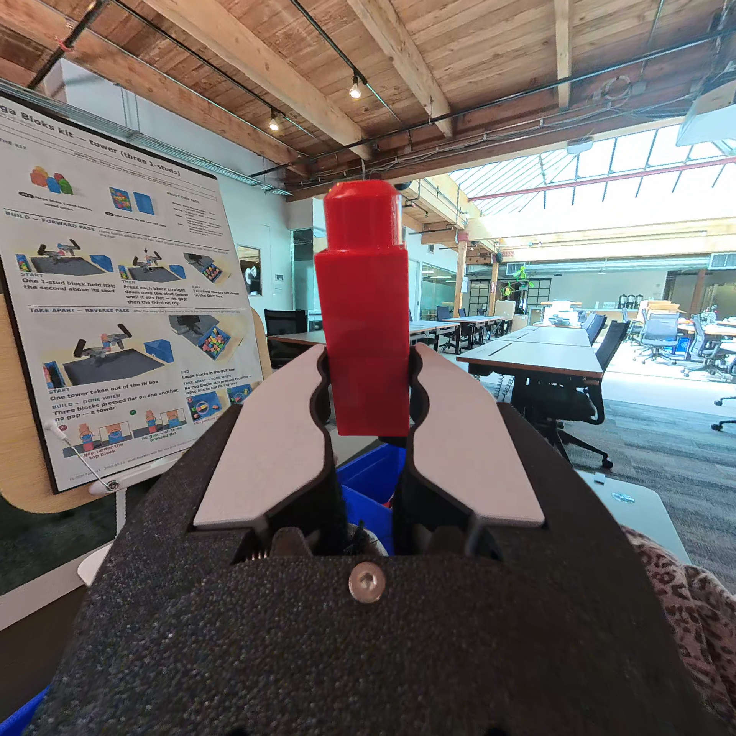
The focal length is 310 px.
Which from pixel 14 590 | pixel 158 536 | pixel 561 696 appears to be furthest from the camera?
pixel 14 590

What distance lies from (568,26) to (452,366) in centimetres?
371.4

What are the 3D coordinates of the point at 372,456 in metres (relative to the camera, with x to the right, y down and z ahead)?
(0.009, 0.165, 0.574)

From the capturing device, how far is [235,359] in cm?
51.1

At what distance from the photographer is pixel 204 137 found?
13.819ft

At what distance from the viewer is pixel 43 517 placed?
1536 millimetres

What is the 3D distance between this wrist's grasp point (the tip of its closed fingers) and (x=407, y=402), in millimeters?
34

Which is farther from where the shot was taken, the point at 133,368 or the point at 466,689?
the point at 133,368

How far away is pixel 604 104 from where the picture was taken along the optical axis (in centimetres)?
317.7

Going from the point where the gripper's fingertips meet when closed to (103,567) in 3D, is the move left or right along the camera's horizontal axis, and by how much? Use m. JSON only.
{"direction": "left", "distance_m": 0.048}

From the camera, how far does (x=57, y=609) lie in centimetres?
37.2

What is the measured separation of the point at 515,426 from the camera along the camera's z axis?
8.4cm

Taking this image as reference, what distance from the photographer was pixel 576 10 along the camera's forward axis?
8.272 ft

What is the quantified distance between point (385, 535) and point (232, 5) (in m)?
4.029

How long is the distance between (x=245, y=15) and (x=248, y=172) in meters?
2.299

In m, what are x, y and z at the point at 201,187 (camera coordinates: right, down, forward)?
(-0.279, -0.303, 0.518)

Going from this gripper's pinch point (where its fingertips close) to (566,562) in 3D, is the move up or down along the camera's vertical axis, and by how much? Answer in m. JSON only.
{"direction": "down", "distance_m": 0.044}

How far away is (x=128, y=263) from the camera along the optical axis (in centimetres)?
40.6

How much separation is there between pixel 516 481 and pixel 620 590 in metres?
0.023

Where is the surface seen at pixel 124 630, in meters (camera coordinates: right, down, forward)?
(-0.038, 0.041, 0.048)

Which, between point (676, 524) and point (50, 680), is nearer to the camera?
point (50, 680)

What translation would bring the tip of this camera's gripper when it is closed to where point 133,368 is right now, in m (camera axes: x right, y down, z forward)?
(-0.298, 0.009, 0.248)

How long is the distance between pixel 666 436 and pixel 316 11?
4676mm

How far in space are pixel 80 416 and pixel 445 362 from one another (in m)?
0.427

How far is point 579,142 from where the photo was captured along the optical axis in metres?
3.406

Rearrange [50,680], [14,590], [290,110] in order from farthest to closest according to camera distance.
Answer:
[290,110], [14,590], [50,680]

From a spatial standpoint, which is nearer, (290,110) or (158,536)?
(158,536)
